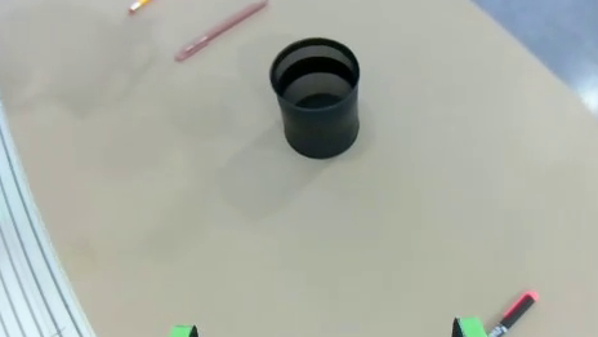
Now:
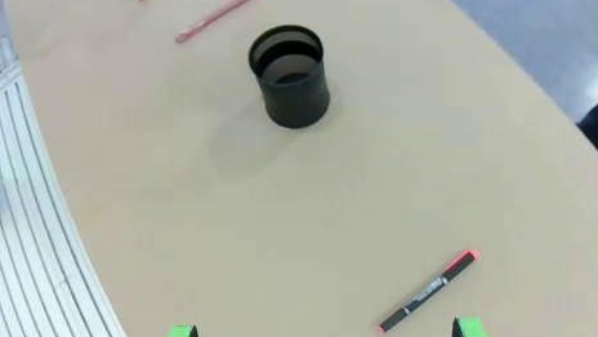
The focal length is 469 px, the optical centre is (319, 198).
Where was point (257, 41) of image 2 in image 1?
[279, 57]
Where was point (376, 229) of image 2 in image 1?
[423, 273]
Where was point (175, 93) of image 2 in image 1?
[177, 119]
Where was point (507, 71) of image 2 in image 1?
[548, 87]
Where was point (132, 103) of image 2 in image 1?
[126, 132]
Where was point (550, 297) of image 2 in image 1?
out of view
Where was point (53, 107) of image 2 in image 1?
[35, 138]
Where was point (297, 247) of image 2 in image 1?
[332, 298]
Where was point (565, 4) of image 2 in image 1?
[561, 11]
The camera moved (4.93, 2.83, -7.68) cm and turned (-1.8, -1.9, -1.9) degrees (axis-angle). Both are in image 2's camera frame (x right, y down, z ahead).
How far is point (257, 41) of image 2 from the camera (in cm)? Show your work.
Match in image 1: (279, 57)
Lens distortion: too large to triangulate
Estimated depth ≈ 50.4 cm
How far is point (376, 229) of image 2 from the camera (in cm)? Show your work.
Match in image 1: (423, 273)
Lens distortion: small
Corrected for the turn = (423, 273) rotated by (1.8, 1.9, 1.9) degrees = (437, 262)
Shift in x = 437 - 376 = 61 px
Pixels from centre = 437 - 319 = 118 px
Depth = (focal length * move right - pixels from centre * move ahead) / shift = (469 * 4.93 - 118 * (-7.68)) / 61 = (2312.17 - (-906.24)) / 61 = 3218.41 / 61 = 52.8 cm
